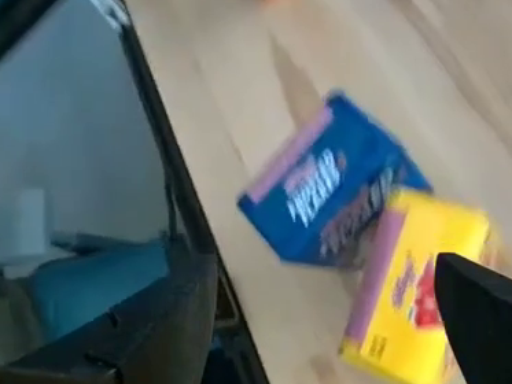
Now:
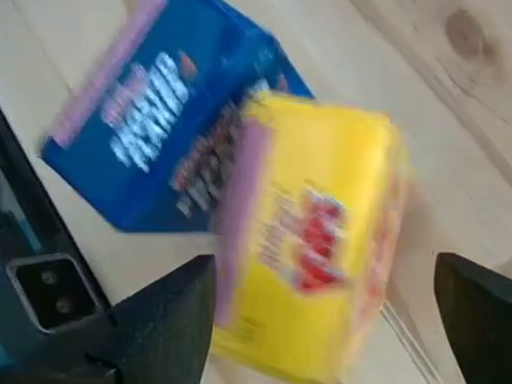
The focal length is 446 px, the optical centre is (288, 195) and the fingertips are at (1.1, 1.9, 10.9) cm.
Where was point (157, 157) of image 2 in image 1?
[314, 216]
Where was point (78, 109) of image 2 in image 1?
[268, 179]
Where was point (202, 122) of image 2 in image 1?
[346, 196]
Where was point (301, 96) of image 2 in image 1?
[419, 189]
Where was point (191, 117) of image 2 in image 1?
[340, 192]
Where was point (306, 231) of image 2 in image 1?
[422, 284]
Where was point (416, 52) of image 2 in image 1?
out of view
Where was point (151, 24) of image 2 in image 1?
[322, 131]
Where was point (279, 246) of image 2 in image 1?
[403, 292]
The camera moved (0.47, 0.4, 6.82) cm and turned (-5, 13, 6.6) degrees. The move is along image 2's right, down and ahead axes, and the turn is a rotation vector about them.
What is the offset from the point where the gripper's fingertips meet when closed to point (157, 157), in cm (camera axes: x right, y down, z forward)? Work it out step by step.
Same point in image 1: (314, 216)
Lens distortion: small
Without the rotation = (314, 216) rotated by (5, -13, -6.6) degrees = (212, 180)
Shift in x = 212 - 157 = 55 px
Pixels from centre = 212 - 288 = -76 px
Depth = (focal length · move right - pixels from centre · move ahead) / shift = (446 · 0.47 - (-76) · 6.82) / 55 = (209.62 - (-518.32)) / 55 = 727.94 / 55 = 13.2 cm
Right of the camera = (x - centre x) · depth / focal length = (157 - 288) · 13.2 / 446 = -3.9 cm
Down from the camera = (y - centre y) · depth / focal length = (157 - 195) · 13.2 / 446 = -1.1 cm
Offset = (right, down, depth) - fingertips = (-3.9, -1.1, 13.2) - (1.1, 1.9, 10.9) = (-5.0, -3.0, 2.3) cm
Between the fingers? no
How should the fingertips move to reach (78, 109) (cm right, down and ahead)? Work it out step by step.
Same point in image 1: (268, 179)
Lens distortion: small
Without the rotation = (268, 179) rotated by (5, -13, -6.6) degrees = (159, 147)
Shift in x = 159 - 78 = 81 px
Pixels from centre = 159 - 288 = -129 px
Depth = (focal length · move right - pixels from centre · move ahead) / shift = (446 · 0.47 - (-129) · 6.82) / 81 = (209.62 - (-879.78)) / 81 = 1089.4 / 81 = 13.4 cm
Right of the camera = (x - centre x) · depth / focal length = (78 - 288) · 13.4 / 446 = -6.3 cm
Down from the camera = (y - centre y) · depth / focal length = (109 - 195) · 13.4 / 446 = -2.6 cm
Offset = (right, down, depth) - fingertips = (-6.3, -2.6, 13.4) - (1.1, 1.9, 10.9) = (-7.4, -4.5, 2.5) cm
Between the fingers? no
